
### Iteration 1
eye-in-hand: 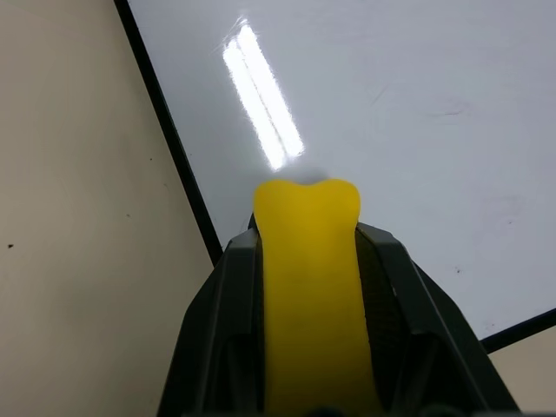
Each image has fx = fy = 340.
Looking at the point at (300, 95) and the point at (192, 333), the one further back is the point at (300, 95).
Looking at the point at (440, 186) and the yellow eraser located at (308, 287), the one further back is the point at (440, 186).
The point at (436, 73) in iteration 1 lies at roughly 11.5 cm from the camera.
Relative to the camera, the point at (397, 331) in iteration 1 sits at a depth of 6.4 cm.

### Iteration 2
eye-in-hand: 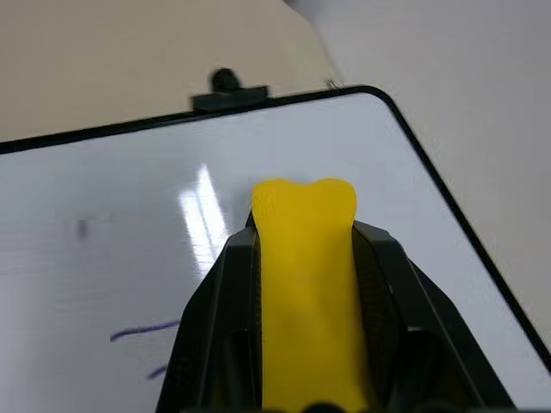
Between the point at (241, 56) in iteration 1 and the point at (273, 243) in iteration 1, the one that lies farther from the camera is the point at (241, 56) in iteration 1.
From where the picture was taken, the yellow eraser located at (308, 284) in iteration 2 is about 8.9 cm away.
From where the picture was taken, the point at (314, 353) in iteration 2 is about 8.0 cm away.
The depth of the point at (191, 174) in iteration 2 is 11.4 cm.
